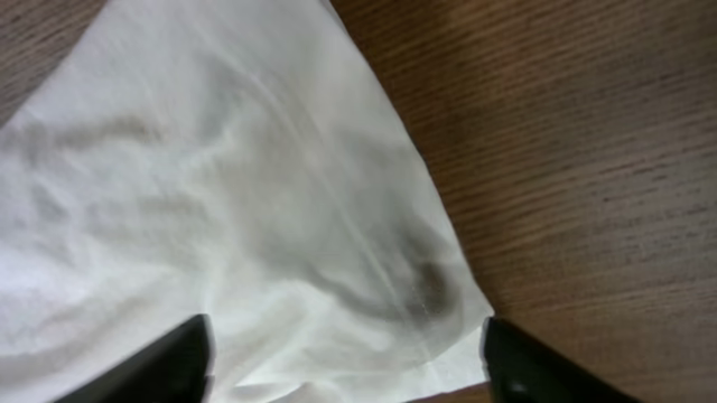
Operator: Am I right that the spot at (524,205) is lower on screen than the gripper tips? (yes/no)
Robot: No.
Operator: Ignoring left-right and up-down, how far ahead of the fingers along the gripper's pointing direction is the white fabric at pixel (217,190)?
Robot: 4.5 centimeters forward.
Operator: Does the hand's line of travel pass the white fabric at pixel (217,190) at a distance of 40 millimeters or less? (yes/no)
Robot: no
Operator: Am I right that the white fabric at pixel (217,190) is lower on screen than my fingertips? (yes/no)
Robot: No.
